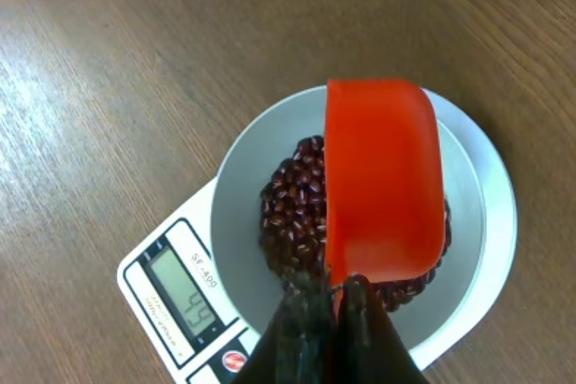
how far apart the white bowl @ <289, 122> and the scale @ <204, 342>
~5.5 inches.
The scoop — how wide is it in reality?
~1.1 inches.
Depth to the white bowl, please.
~9.2 inches.
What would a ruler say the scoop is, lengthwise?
~2.0 inches.
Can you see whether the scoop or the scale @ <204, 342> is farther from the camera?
The scale.
